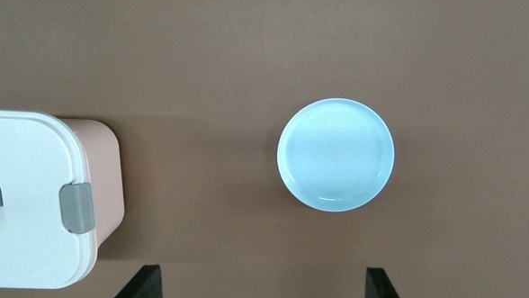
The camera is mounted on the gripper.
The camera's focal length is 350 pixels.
Aligning the claw with the pale blue dish at (335,145) in the gripper's frame takes 87 millimetres to the right and 19 millimetres up.
The remaining forward travel before the fingers are even with the pale blue dish at (335,145) is 404 millimetres.
